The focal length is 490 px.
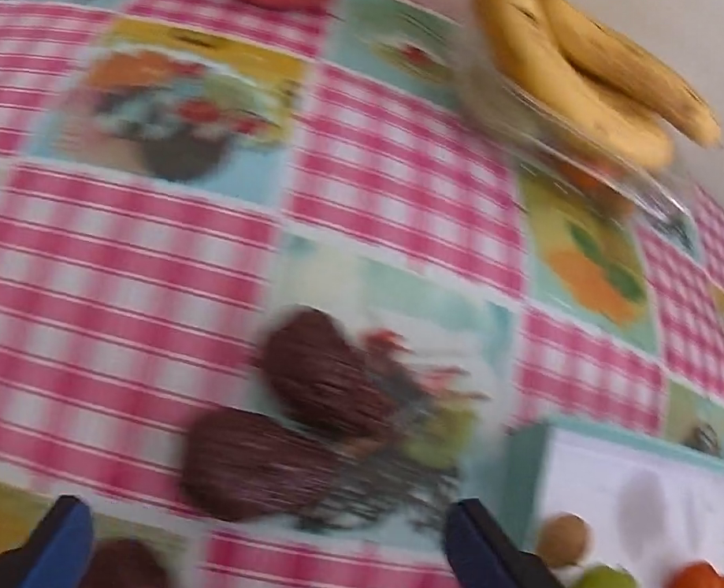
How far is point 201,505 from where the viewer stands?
0.129m

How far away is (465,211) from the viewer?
0.237 meters

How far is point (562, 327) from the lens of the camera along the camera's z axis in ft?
0.769

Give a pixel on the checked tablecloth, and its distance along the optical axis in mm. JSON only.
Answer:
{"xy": [115, 268], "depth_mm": 166}

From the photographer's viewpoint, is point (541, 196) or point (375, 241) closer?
point (375, 241)

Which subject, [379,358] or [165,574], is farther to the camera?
[379,358]

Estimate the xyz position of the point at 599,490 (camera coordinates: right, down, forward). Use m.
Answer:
(0.126, 0.092, 0.210)

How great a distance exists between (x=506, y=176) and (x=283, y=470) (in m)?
0.211

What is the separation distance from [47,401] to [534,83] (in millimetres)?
261

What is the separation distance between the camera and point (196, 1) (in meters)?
0.252

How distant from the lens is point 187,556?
0.137 m

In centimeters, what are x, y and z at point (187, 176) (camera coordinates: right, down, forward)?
(-7.1, -5.1, 19.1)

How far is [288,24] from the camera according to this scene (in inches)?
10.56

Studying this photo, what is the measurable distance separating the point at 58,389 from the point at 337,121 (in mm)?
178

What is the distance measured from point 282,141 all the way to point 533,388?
163 mm

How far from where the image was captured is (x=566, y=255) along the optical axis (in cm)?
25.7

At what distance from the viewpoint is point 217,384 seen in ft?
0.539
